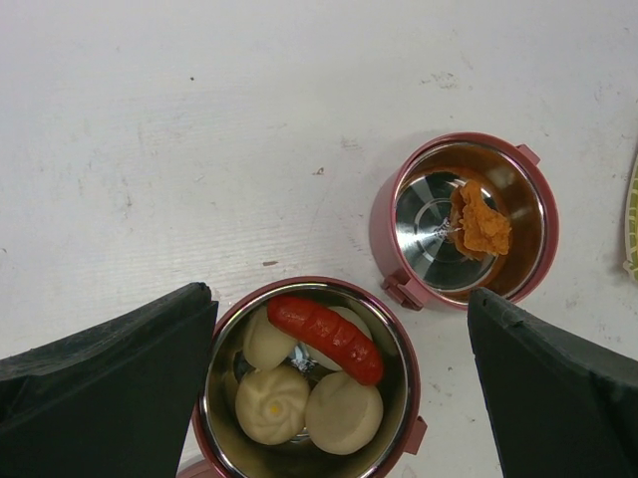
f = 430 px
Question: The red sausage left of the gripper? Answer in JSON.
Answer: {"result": true}

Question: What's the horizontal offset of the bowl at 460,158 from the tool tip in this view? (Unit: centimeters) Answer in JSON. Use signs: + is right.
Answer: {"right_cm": 9.6}

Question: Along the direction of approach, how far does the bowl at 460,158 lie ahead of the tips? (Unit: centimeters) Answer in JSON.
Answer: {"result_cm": 21.6}

